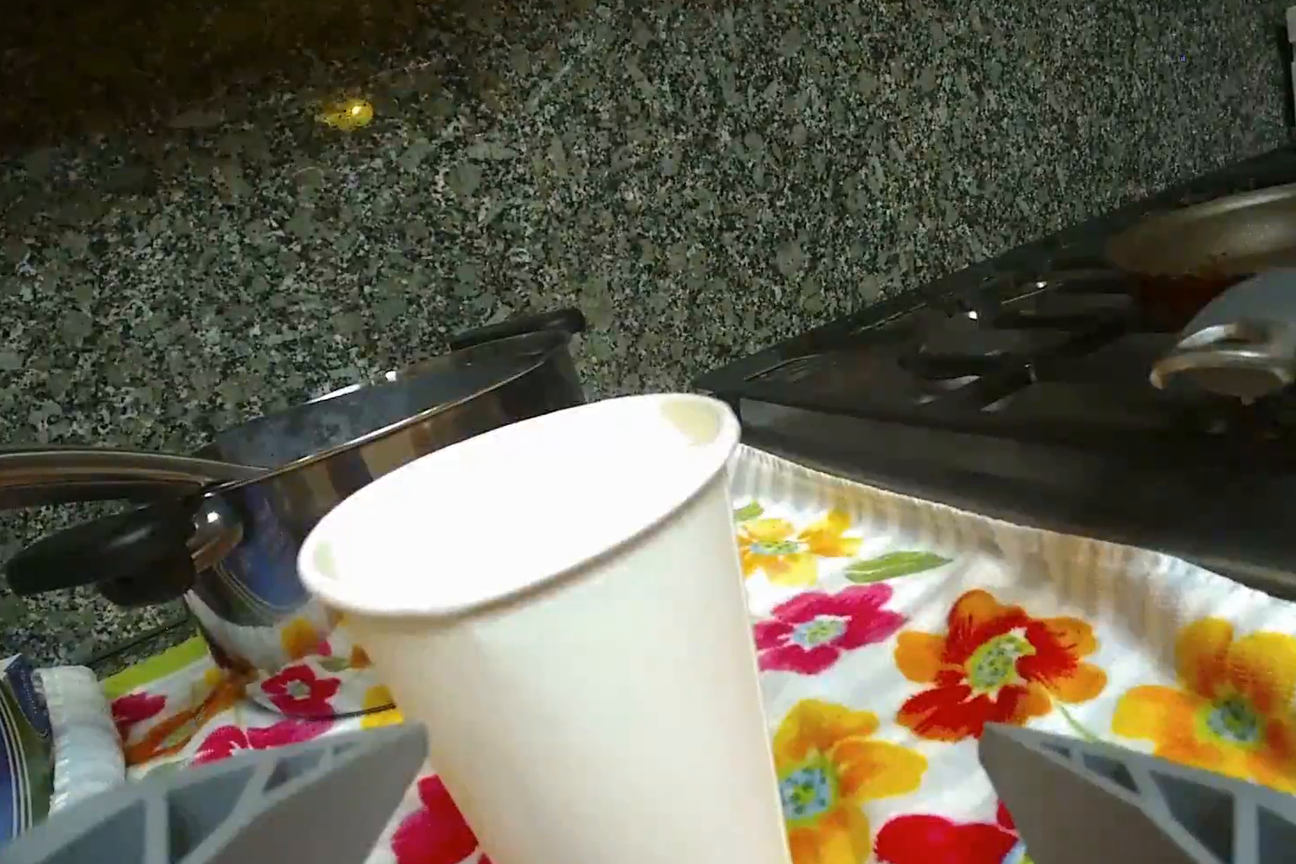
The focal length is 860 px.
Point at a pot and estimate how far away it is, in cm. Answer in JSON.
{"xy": [216, 533], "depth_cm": 28.3}
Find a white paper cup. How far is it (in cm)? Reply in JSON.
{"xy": [538, 583], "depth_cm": 12.1}
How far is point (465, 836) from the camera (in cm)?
23.8
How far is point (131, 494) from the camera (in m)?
0.258
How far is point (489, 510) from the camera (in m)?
0.188
